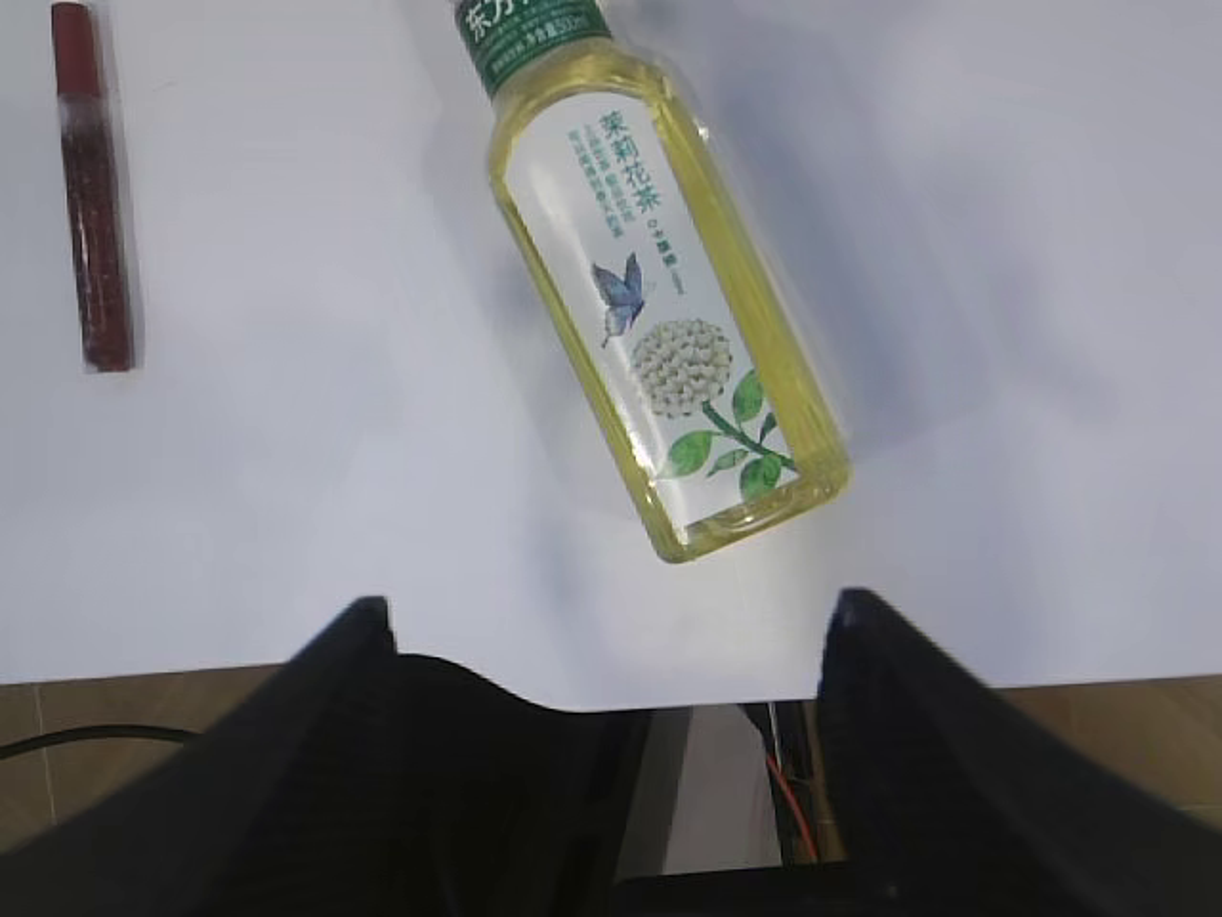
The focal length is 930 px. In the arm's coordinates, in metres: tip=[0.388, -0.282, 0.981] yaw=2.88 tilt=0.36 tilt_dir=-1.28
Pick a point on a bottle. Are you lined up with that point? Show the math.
Bottle: pixel (655, 285)
Spot straight below the gripper: (690, 463)
Gap right in the image ≈ -0.010 m
Gap up in the image ≈ 0.046 m
Image right, in the arm's axes = (cos(yaw), sin(yaw)) = (cos(2.88), sin(2.88)) = (-0.966, 0.259)
Image up, in the arm's axes = (-sin(yaw), cos(yaw)) = (-0.259, -0.966)
Move = gap right * image right + gap up * image up = -0.010 * (-0.966, 0.259) + 0.046 * (-0.259, -0.966) = (-0.002, -0.047) m
Goal = tip + move = (0.388, -0.282) + (-0.002, -0.047) = (0.386, -0.329) m
Length of the move = sqrt((-0.002)^2 + (-0.047)^2) = 0.047 m
Lined up (within 0.02 m)? 0.047 >= 0.02, so no
